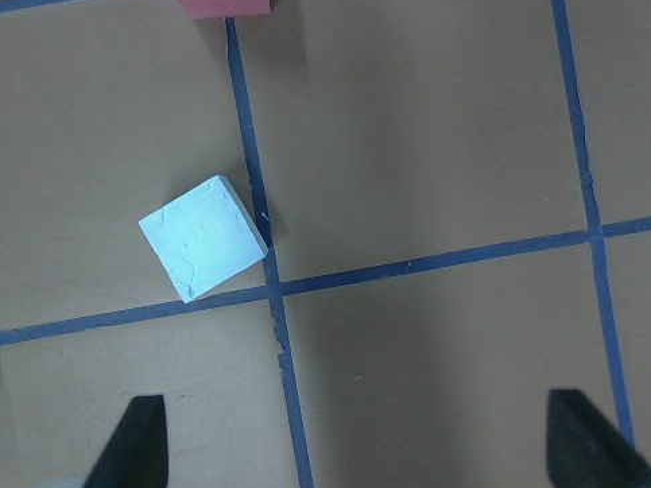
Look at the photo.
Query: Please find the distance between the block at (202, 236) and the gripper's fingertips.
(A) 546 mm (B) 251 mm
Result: (B)
